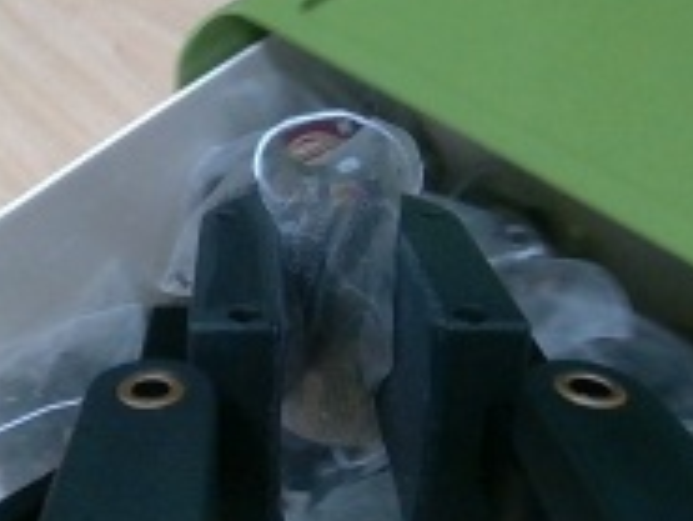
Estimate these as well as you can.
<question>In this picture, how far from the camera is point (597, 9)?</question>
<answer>20.4 centimeters.</answer>
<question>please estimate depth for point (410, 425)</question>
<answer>8.7 centimeters.</answer>
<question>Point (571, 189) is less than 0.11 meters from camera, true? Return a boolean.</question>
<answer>False</answer>
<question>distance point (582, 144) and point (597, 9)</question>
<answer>5.2 centimeters.</answer>
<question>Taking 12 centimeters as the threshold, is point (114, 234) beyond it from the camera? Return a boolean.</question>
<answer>True</answer>
